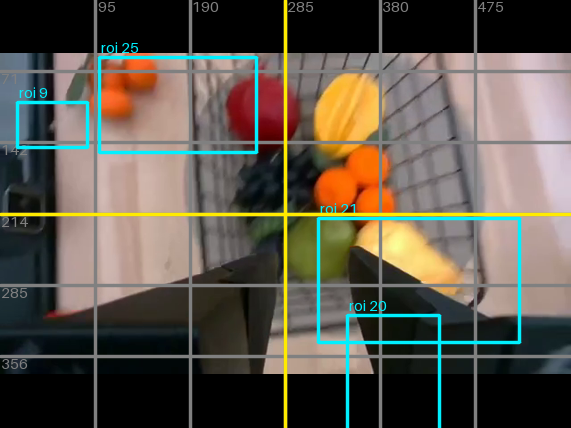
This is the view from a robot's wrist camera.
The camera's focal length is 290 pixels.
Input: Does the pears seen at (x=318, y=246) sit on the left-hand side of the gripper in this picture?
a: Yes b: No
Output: b: No
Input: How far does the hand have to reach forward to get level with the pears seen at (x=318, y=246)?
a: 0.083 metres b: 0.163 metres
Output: b: 0.163 metres
